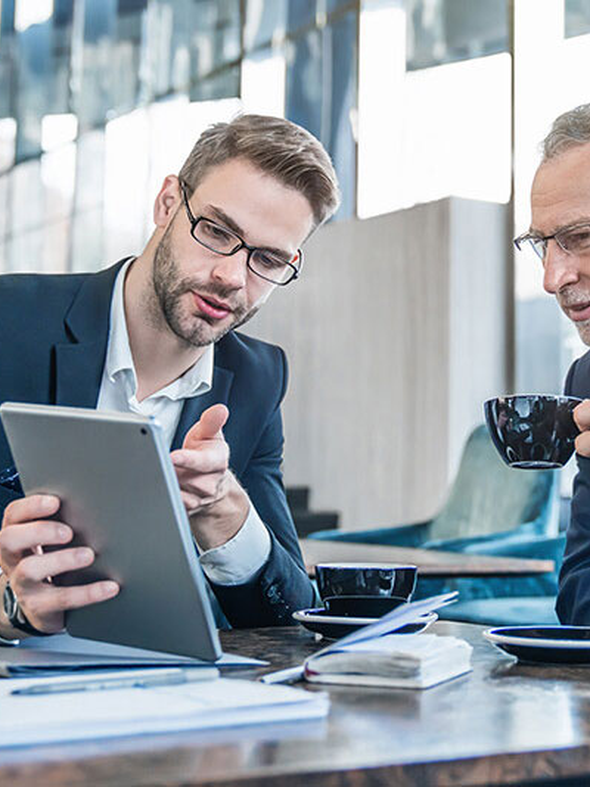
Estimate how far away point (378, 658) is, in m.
0.966
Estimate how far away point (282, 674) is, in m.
0.982
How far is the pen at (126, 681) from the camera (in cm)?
87.0
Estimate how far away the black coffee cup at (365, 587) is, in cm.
127.1
